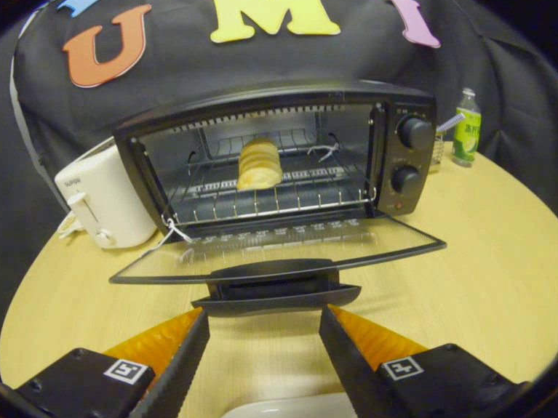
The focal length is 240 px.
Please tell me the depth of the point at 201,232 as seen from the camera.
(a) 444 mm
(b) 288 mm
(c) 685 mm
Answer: (b)
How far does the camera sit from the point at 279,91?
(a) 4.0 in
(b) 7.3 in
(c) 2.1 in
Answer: (b)
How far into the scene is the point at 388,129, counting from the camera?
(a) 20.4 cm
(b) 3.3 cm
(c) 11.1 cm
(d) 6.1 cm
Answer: (a)
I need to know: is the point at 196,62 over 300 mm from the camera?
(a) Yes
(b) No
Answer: (a)
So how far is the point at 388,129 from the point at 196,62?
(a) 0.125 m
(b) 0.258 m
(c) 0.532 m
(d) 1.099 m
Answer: (c)
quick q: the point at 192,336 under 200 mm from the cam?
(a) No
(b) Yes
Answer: (b)
